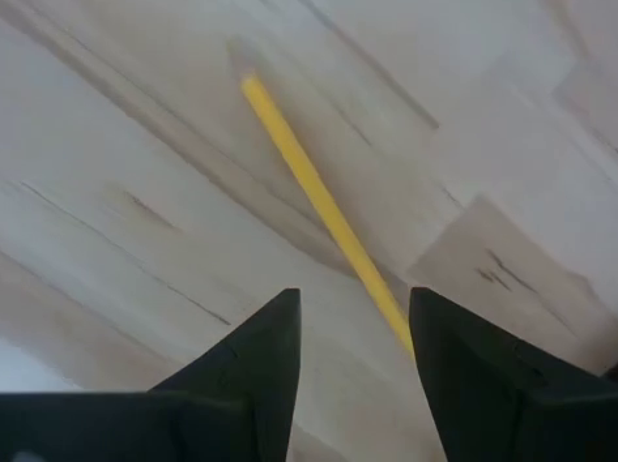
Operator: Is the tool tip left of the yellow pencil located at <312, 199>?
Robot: no
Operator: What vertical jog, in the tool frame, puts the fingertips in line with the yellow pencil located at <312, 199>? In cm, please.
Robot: 0.9 cm up
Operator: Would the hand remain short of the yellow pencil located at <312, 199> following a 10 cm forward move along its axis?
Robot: no
